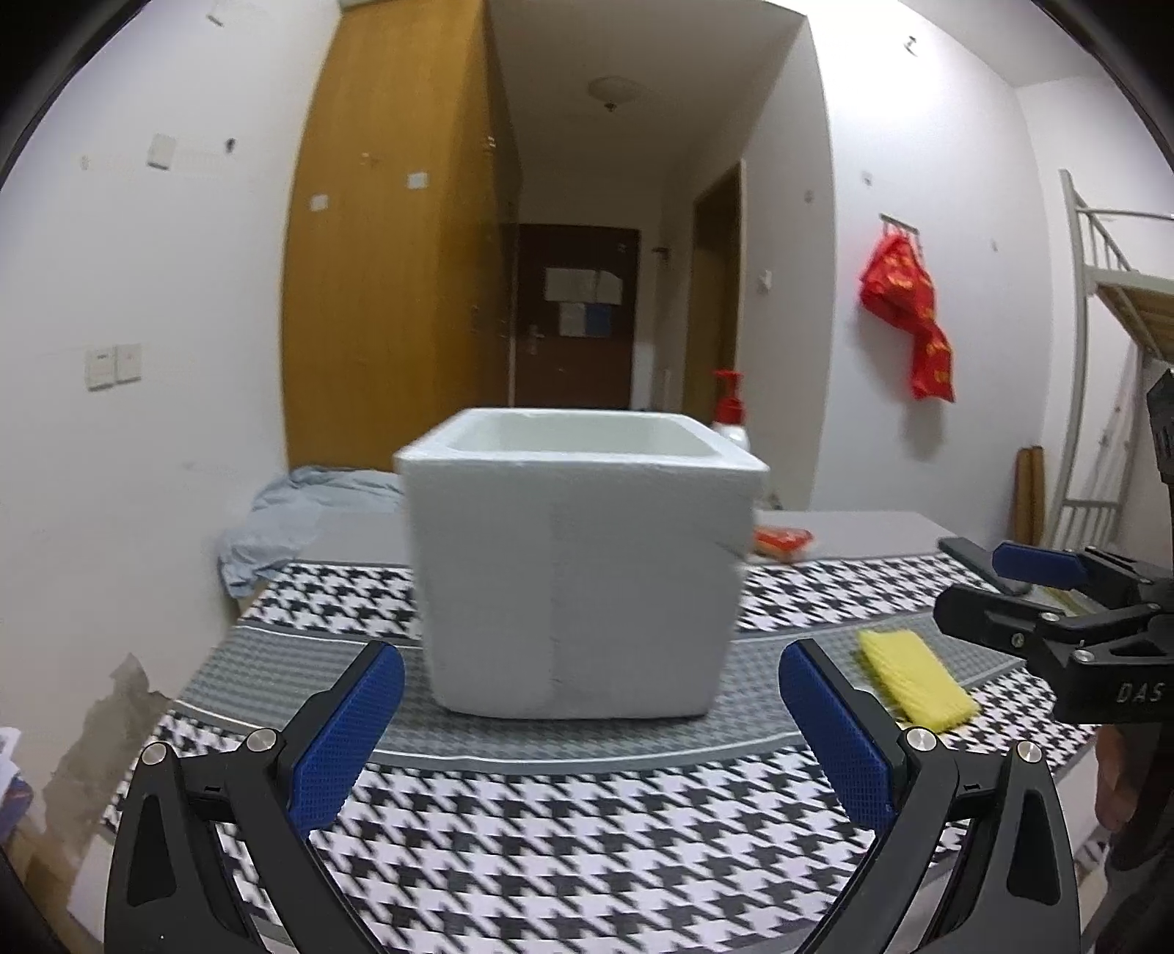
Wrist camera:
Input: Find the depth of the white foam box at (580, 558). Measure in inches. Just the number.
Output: 8.5
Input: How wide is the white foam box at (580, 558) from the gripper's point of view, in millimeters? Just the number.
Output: 173
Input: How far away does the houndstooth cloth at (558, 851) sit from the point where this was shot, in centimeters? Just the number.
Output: 17.1
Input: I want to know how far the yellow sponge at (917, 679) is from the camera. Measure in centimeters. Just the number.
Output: 25.8
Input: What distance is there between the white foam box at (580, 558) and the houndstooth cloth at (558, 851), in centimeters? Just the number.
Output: 14.8
